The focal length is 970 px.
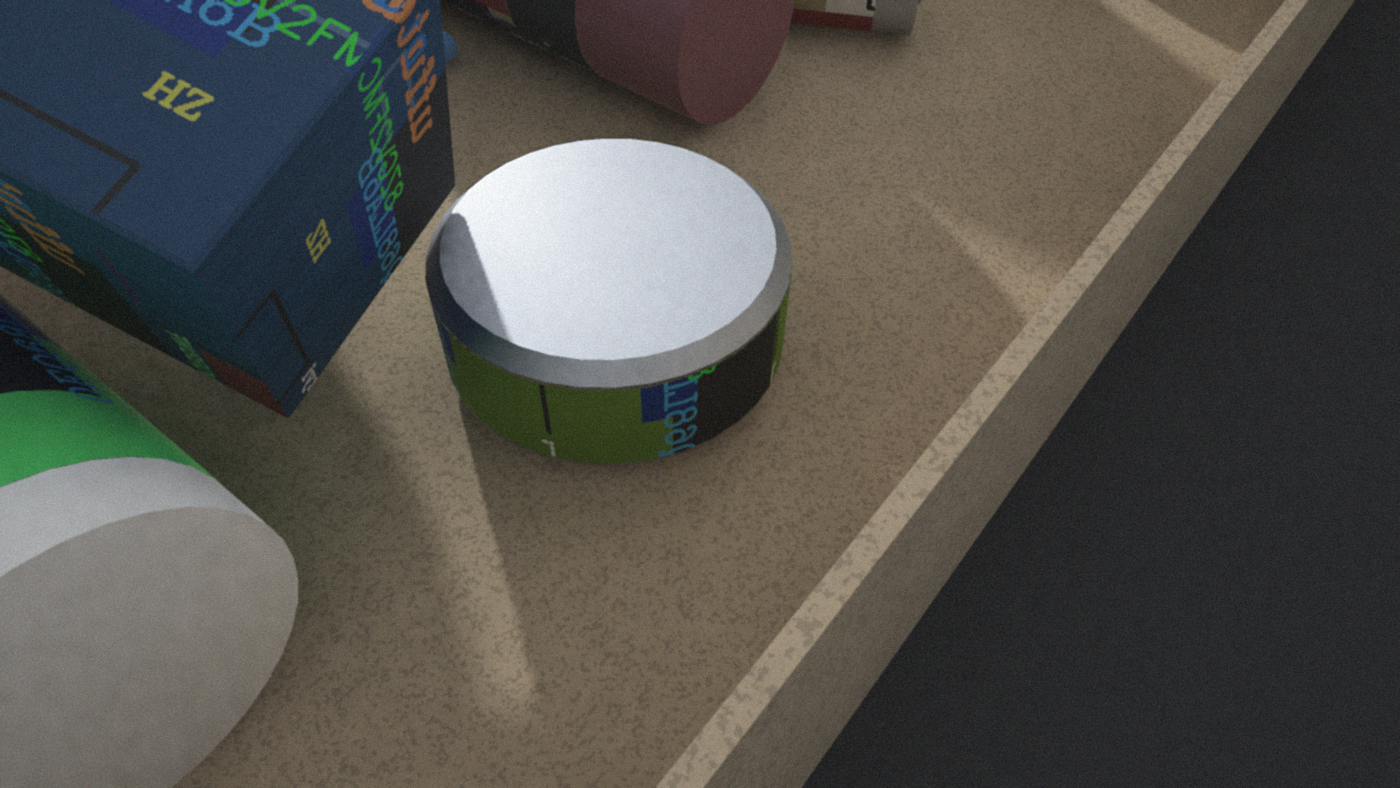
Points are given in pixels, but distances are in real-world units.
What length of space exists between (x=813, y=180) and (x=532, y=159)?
93 mm

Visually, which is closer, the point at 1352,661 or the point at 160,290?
the point at 160,290

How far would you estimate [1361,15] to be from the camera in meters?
0.375

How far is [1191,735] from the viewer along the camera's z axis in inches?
7.46

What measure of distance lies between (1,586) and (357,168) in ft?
0.286

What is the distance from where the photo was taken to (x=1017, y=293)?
0.266m

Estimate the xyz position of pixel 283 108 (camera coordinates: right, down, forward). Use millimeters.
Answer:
(-65, -45, 153)

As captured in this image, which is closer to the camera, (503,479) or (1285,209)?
(503,479)

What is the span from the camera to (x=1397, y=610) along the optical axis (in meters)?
0.208

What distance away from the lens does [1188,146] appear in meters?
0.189

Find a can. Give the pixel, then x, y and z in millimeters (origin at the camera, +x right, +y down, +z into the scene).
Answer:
(610,300), at (-19, -20, 211)

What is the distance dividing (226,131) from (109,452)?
0.053m

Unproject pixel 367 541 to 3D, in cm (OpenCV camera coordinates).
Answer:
(-7.2, 3.2, 21.1)

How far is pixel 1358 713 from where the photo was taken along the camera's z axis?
193 mm

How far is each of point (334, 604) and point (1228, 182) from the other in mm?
284

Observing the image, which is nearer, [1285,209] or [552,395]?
[552,395]

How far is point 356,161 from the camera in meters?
0.175

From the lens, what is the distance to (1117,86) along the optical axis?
33.4cm
